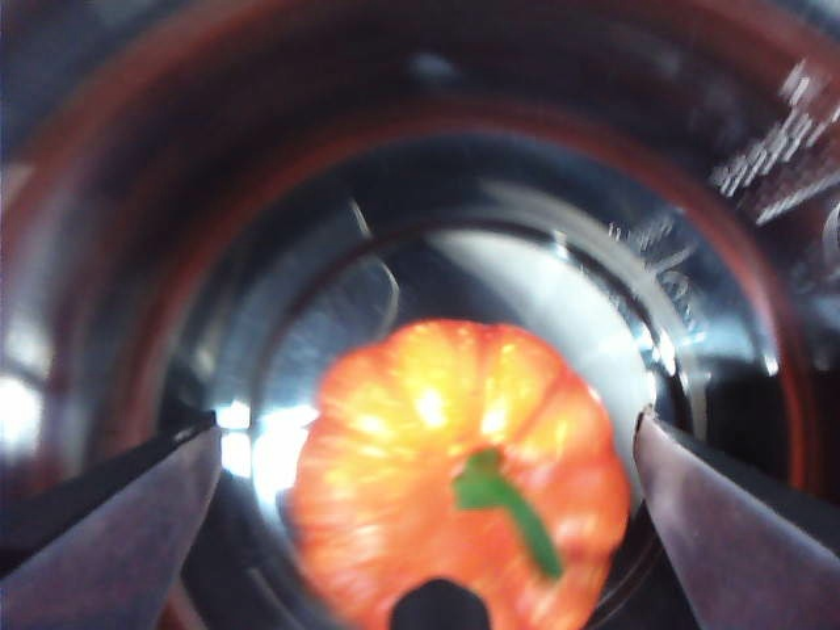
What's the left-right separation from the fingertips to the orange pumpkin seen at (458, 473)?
5 millimeters right

